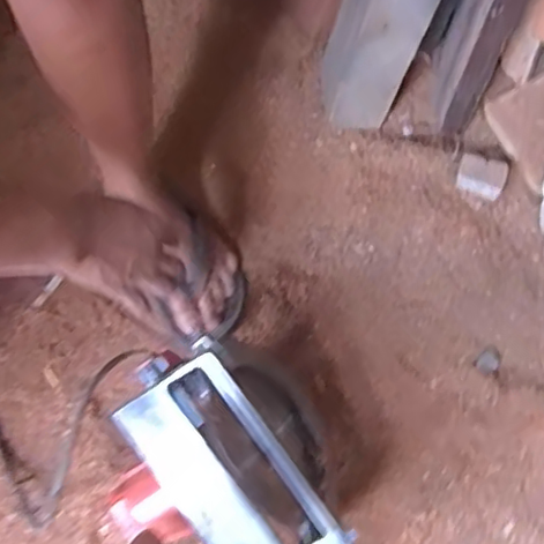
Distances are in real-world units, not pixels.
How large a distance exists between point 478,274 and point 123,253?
0.449 metres

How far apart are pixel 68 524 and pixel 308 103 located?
2.054 ft

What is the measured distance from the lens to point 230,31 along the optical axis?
3.516 ft

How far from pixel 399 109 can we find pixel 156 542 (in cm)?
65.2

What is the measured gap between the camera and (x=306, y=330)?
86.4 cm

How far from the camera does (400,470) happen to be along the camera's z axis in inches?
30.95

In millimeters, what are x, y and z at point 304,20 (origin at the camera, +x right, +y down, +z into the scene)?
(49, -365, 1037)

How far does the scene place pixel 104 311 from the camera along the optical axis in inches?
35.28

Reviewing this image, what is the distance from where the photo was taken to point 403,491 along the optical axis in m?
0.777

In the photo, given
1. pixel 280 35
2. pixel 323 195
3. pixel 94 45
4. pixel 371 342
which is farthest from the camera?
pixel 280 35

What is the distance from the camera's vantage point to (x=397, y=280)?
2.874 ft

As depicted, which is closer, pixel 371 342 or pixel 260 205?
pixel 371 342

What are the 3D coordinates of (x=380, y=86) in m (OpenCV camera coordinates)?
(0.140, -0.236, 0.894)

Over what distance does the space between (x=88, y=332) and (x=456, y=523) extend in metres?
0.503

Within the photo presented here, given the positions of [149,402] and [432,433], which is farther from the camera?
[432,433]

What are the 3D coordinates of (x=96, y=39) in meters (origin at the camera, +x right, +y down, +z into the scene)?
(-0.155, -0.206, 0.653)

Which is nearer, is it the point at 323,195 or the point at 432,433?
the point at 432,433

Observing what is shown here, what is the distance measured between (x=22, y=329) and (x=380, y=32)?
0.565 m

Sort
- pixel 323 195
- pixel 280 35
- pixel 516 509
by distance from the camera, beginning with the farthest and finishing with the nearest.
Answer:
1. pixel 280 35
2. pixel 323 195
3. pixel 516 509

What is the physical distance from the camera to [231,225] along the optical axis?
3.089 ft

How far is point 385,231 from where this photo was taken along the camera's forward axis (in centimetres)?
89.5

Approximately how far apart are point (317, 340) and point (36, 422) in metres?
0.345

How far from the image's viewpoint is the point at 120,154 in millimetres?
787
